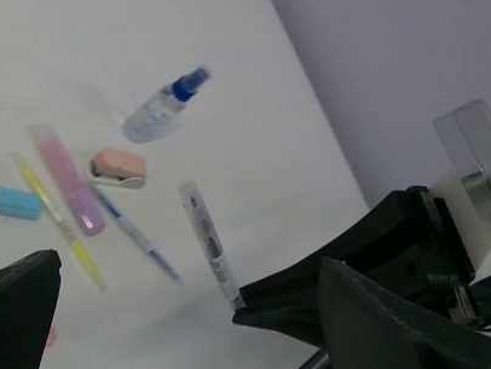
Question: Along the gripper's forward direction, how far do the fingertips have left to the blue marker at (122, 220)?
Answer: 0.225 m

Question: How far must the jaws travel forward to reach the level of the blue-capped bottle?
Answer: 0.317 m

Question: how far left-right is the blue marker at (122, 220) relative to the hand
Answer: left: 0.081 m

Question: How far left or right should I steer the arm to line up with the blue-capped bottle?
Answer: left: 0.059 m

